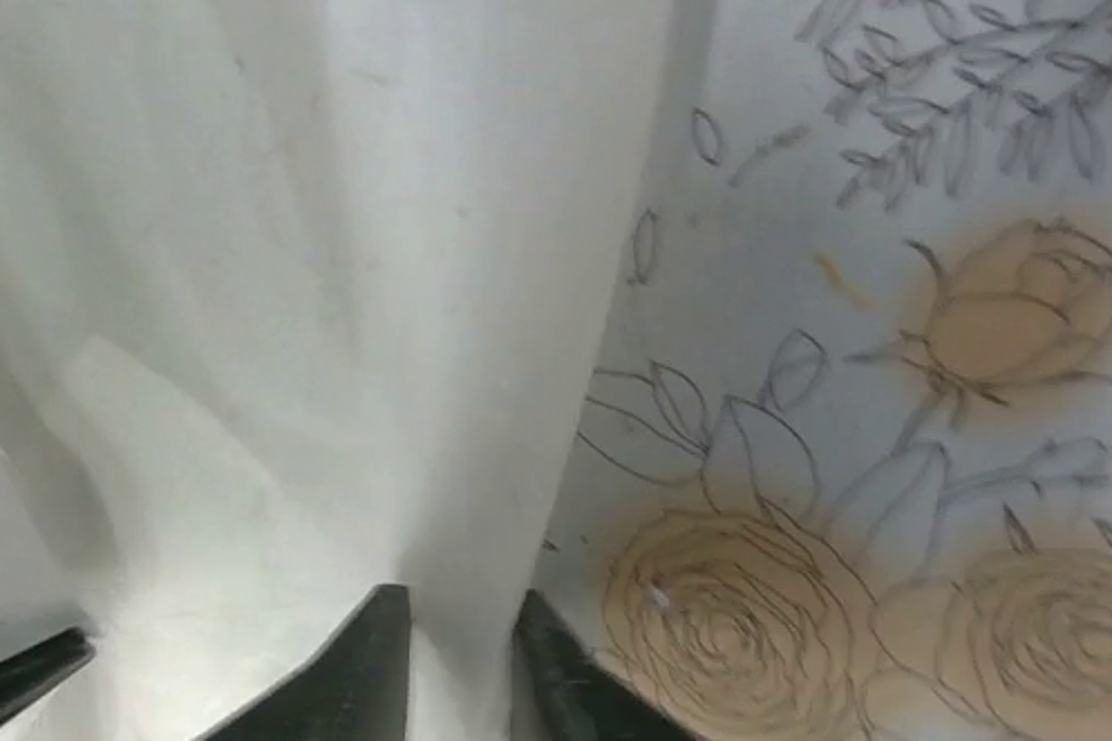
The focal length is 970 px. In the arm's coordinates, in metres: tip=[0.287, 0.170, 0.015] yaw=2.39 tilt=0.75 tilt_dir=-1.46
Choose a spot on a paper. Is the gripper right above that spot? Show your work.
Paper: pixel (978, 524)
Where the gripper would land: (494, 584)
Offset right in the picture ≈ 0.067 m
Offset up in the picture ≈ 0.028 m
Picture right, in the arm's axes = (cos(yaw), sin(yaw)) = (cos(2.39), sin(2.39)) = (-0.731, 0.683)
Picture up, in the arm's axes = (-sin(yaw), cos(yaw)) = (-0.683, -0.731)
Move = offset right × picture right + offset up × picture up = 0.067 × (-0.731, 0.683) + 0.028 × (-0.683, -0.731) = (-0.068, 0.025) m
New position = tip + move = (0.287, 0.170) + (-0.068, 0.025) = (0.219, 0.195) m
Length of the move = √((-0.068)² + 0.025²) = 0.072 m
Lined up (within 0.02 m)? 0.072 ≥ 0.02, so no
